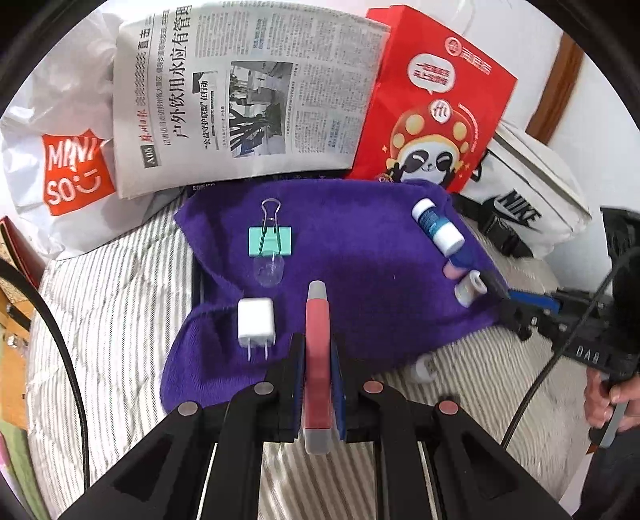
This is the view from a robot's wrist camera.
Operator: Where along the depth axis is the spot at pixel x=308, y=362, counting from the camera (inches)? Format: JSON
Robot: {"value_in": 4.3}
Operator: What's the z-distance of the red grey-tipped stick seen at x=318, y=340 from the camera (inches)? Format: JSON
Robot: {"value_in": 4.5}
Operator: Check whether the distance from the camera to the spot at pixel x=460, y=305 exceeds 20 in. Format: JSON
Robot: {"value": false}
Operator: distance camera the spot at pixel x=287, y=237
Measure in inches. Format: JSON
Robot: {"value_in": 9.3}
